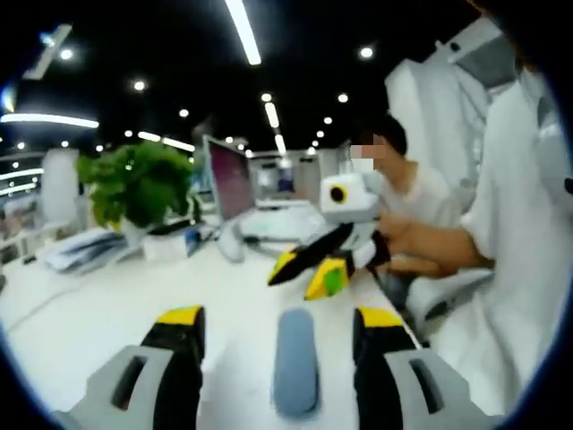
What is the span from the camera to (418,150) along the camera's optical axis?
6.095ft

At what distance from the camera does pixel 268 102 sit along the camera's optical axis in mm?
3583

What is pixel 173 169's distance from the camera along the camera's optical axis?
361 millimetres

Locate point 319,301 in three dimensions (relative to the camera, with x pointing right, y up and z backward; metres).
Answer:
(0.036, -0.091, -0.202)

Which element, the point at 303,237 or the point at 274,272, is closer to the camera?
the point at 274,272

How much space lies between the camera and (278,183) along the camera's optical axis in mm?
5597

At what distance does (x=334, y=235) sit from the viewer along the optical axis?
0.241 meters

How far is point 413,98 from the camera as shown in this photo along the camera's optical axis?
1642 millimetres

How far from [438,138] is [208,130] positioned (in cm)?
252.2

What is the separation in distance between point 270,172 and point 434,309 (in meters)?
5.588

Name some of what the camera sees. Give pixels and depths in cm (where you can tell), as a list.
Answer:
- monitor (228,175): 52.5 cm
- blue-grey hole punch (295,363): 8.0 cm
- white table (107,305)
- potted plant (139,184): 27.8 cm
- seated person (402,189)

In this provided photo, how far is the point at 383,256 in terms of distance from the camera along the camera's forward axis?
0.834 feet

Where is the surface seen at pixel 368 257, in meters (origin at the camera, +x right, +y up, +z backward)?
(0.086, -0.039, -0.188)

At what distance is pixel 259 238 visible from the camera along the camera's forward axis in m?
0.423

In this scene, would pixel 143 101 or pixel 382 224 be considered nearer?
pixel 382 224

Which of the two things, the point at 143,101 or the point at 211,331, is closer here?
the point at 211,331

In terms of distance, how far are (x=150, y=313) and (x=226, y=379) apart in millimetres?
131

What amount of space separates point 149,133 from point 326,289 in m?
5.579
